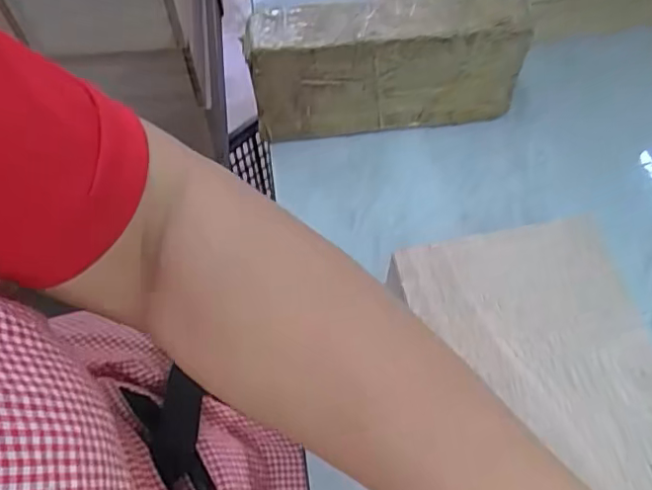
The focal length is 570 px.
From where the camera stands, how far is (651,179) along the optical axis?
0.472 metres

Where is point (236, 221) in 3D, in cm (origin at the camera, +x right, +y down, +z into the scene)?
(-3.4, -0.9, 22.1)

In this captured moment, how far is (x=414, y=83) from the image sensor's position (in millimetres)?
441

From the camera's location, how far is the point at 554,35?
518 millimetres

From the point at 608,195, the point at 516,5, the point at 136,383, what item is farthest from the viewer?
the point at 608,195

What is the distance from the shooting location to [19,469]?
158 mm

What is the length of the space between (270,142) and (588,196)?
0.266 meters

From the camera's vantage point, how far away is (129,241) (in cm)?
20.5

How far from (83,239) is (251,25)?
0.865 ft

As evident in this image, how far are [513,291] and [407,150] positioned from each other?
0.626ft

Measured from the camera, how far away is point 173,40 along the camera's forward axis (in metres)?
0.489

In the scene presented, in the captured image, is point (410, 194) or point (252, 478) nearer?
point (252, 478)

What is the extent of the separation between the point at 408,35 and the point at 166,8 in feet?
0.661

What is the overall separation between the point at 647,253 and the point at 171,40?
425mm

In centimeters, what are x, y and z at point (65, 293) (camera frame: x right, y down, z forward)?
(-9.7, 1.8, 21.5)

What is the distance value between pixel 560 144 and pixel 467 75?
0.352ft

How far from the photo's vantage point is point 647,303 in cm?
41.1

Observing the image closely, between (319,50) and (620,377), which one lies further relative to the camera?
(319,50)

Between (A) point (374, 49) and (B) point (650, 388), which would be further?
(A) point (374, 49)

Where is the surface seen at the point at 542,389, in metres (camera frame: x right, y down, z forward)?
(0.112, 0.074, 0.295)

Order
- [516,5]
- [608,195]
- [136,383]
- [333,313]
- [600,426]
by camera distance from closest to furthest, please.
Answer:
1. [333,313]
2. [600,426]
3. [136,383]
4. [516,5]
5. [608,195]

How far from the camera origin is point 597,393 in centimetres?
29.7

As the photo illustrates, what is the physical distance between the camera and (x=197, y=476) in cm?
33.1
